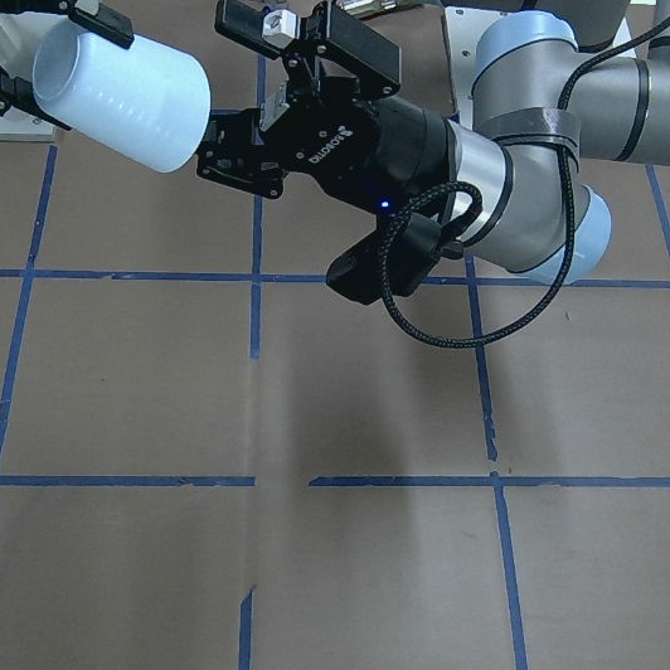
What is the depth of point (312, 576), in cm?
80.6
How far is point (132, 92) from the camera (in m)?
0.499
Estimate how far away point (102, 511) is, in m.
0.830
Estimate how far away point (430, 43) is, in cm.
116.2
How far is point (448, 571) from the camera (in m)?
0.818
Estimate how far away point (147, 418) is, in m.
0.879
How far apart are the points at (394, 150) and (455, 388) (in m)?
0.421
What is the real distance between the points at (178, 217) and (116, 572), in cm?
41.1
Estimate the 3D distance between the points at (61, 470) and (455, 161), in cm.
50.9
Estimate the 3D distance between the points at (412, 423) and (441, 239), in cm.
41.2
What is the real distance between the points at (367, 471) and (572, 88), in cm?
41.2
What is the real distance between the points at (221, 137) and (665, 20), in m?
0.340
